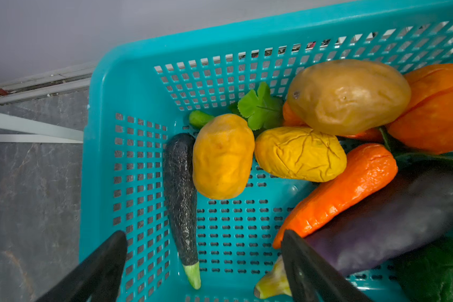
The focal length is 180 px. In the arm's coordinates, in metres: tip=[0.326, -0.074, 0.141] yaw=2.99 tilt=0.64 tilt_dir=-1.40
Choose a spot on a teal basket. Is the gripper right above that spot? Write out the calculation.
Teal basket: at (101, 149)
Where the gripper would land: (222, 202)
Error right in the image ≈ -0.089 m
Error up in the image ≈ 0.047 m
Image right, in the arm's axes = (cos(yaw), sin(yaw)) = (cos(2.99), sin(2.99)) = (-0.989, 0.151)
Image up, in the arm's axes = (-sin(yaw), cos(yaw)) = (-0.151, -0.989)
Move = error right × image right + error up × image up = -0.089 × (-0.989, 0.151) + 0.047 × (-0.151, -0.989) = (0.081, -0.060) m
Goal = tip + move = (0.326, -0.074) + (0.081, -0.060) = (0.407, -0.134) m
Distance to move = √(0.081² + (-0.060)²) = 0.101 m
Lined up (within 0.02 m)? 0.101 ≥ 0.02, so no
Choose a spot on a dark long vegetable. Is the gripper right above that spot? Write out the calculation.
Dark long vegetable: at (181, 198)
Where the gripper would land: (222, 202)
Error right in the image ≈ -0.044 m
Error up in the image ≈ 0.001 m
Image right, in the arm's axes = (cos(yaw), sin(yaw)) = (cos(2.99), sin(2.99)) = (-0.989, 0.151)
Image up, in the arm's axes = (-sin(yaw), cos(yaw)) = (-0.151, -0.989)
Move = error right × image right + error up × image up = -0.044 × (-0.989, 0.151) + 0.001 × (-0.151, -0.989) = (0.043, -0.008) m
Goal = tip + move = (0.326, -0.074) + (0.043, -0.008) = (0.369, -0.082) m
Distance to move = √(0.043² + (-0.008)²) = 0.044 m
Lined up (within 0.02 m)? 0.044 ≥ 0.02, so no
